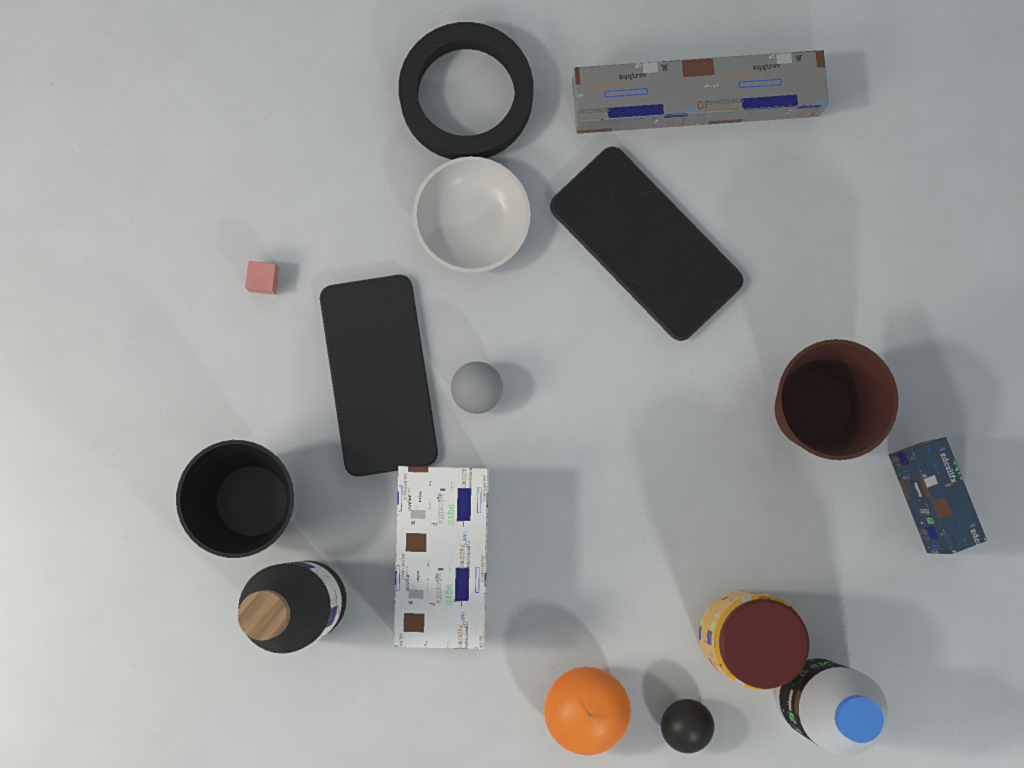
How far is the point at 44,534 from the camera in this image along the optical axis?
1.190m

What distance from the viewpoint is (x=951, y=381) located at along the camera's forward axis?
1.209 metres

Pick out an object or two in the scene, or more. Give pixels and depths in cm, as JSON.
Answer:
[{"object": "cup", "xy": [837, 400], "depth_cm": 120.2}, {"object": "box", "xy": [937, 497], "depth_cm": 113.2}]

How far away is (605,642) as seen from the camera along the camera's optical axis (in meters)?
1.187

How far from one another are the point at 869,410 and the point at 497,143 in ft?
1.140

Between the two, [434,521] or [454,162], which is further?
[454,162]

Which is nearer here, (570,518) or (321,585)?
(321,585)

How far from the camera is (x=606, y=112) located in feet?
3.898

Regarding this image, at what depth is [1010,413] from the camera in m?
1.207

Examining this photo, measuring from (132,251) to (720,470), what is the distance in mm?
487

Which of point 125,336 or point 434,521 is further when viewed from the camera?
point 125,336

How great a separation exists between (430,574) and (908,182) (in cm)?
48.5

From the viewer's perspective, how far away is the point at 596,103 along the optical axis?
118.9 centimetres

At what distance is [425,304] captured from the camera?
1.210 metres

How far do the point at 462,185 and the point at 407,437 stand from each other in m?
0.201

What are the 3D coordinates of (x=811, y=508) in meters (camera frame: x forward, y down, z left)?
(1.198, 0.096, -0.230)

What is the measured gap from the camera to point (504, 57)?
1.205 meters

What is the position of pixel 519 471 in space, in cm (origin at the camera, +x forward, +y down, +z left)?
(119.8, 6.7, -0.6)
